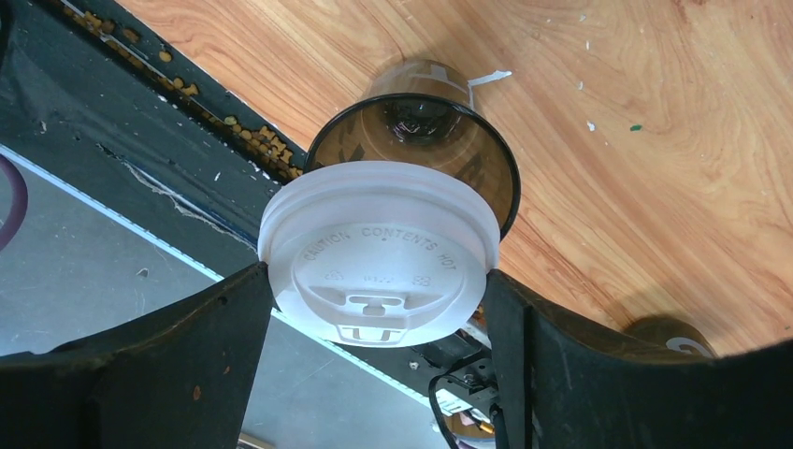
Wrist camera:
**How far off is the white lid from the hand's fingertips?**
The gap is 3.5 centimetres.

